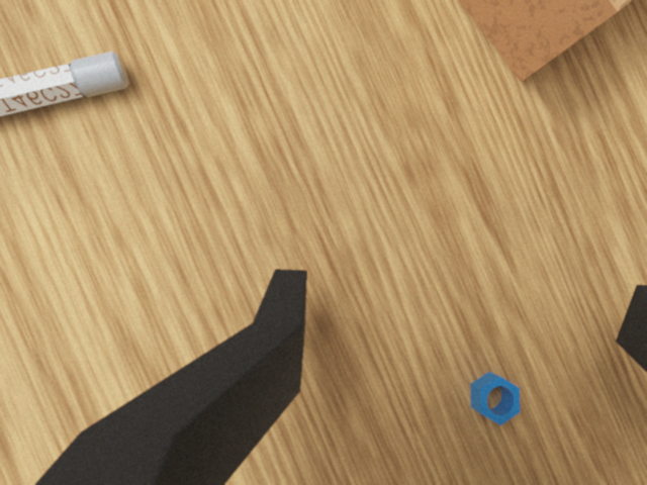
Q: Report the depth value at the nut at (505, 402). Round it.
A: Around 0.14m.
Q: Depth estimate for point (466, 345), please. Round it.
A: Around 0.14m.
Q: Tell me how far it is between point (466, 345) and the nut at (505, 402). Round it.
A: Around 0.02m.
